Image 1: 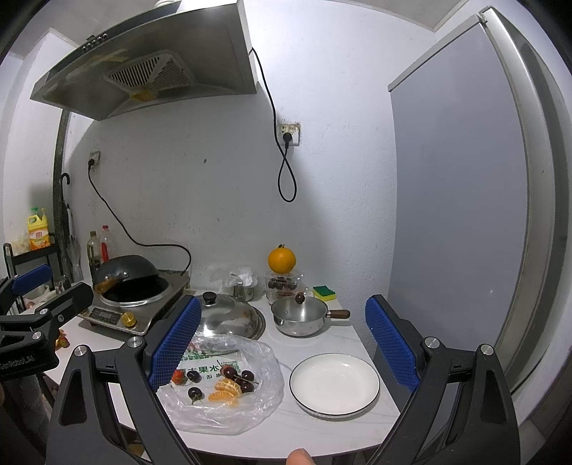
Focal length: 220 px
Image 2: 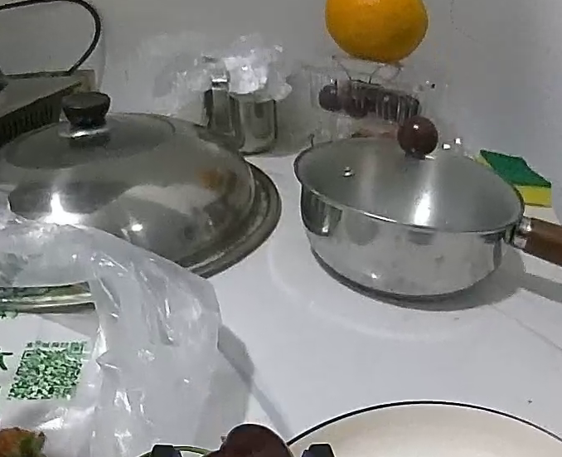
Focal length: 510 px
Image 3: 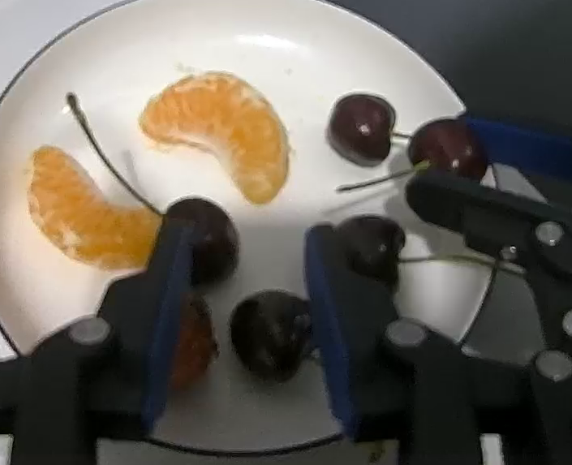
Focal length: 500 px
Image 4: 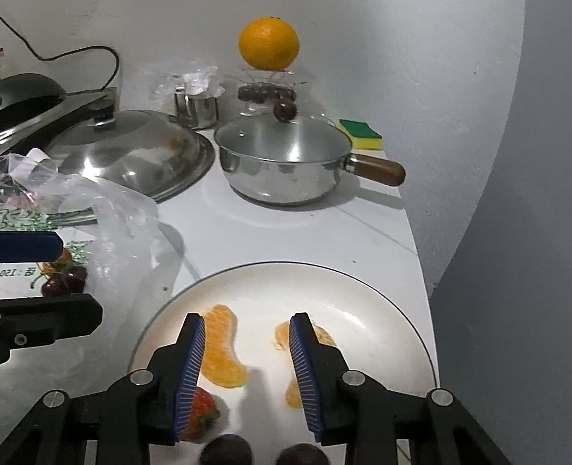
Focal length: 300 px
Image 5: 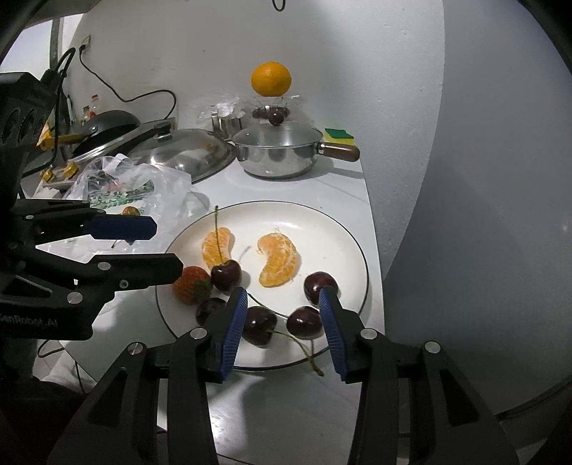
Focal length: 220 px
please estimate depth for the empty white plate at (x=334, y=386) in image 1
Along the camera's viewing axis, the empty white plate at (x=334, y=386) in image 1 is 37.0 cm out.
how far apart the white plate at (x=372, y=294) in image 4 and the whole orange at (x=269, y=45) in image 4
Straight-line distance, the white plate at (x=372, y=294) in image 4 to the whole orange at (x=269, y=45) in image 4: 36.8 cm.
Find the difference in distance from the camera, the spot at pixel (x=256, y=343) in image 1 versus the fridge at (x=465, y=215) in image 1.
Depth-wise, the spot at pixel (x=256, y=343) in image 1 exceeds the fridge at (x=465, y=215) in image 1 by 11.2 cm.
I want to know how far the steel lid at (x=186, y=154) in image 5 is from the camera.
The steel lid at (x=186, y=154) in image 5 has a depth from the camera of 38.7 cm.
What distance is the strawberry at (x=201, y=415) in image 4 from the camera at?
The depth of the strawberry at (x=201, y=415) in image 4 is 12.7 cm.
